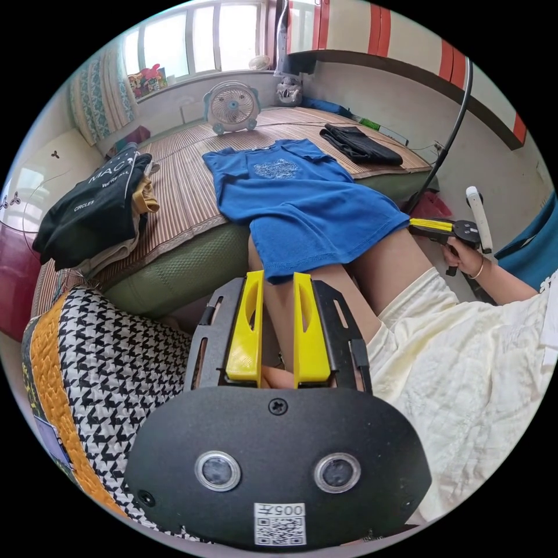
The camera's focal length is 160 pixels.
<question>From the camera's point of view, is the spot at 207,170 or the spot at 269,213 farther away?</question>
<answer>the spot at 207,170</answer>
<question>What's the distance to the spot at 335,273 from the camera position (centimetres)?</question>
<answer>~30 cm</answer>
<question>What's the depth of the spot at 390,232 in this frame (centimetres)?</question>
<answer>~33 cm</answer>
